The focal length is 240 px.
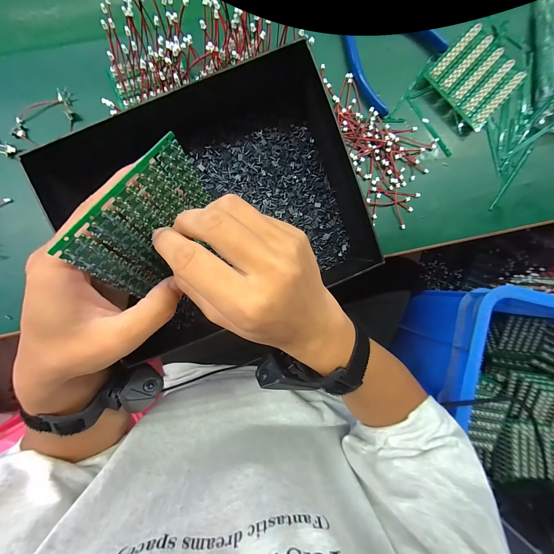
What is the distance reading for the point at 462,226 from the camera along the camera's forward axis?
11.31 inches

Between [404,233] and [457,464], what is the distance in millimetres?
230

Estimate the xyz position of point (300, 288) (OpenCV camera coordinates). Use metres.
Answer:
(0.013, 0.006, 0.132)

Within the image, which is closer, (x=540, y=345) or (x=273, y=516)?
(x=273, y=516)

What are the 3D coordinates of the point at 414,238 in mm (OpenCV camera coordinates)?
(163, -46, 289)

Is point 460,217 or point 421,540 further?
point 460,217

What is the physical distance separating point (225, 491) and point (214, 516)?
0.021 m

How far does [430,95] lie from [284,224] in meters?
0.293

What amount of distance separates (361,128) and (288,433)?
384mm

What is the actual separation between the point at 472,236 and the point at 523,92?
181 millimetres

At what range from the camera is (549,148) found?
297 mm

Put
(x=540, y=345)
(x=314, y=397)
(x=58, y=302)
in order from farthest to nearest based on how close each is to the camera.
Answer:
1. (x=540, y=345)
2. (x=314, y=397)
3. (x=58, y=302)

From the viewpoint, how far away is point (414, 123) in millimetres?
285

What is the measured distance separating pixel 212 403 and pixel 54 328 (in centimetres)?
25.6

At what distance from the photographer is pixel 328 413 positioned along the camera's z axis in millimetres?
369

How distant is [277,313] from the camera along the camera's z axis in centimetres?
12.5

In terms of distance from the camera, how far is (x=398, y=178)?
283mm

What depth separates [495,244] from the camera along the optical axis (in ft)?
1.888

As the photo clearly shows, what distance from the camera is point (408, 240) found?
0.289 m

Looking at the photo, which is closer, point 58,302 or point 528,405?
point 58,302

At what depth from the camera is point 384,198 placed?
283 mm

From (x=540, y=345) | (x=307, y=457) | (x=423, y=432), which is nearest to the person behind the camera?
(x=423, y=432)

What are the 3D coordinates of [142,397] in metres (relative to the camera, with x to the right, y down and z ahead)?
(-0.114, 0.103, 0.208)
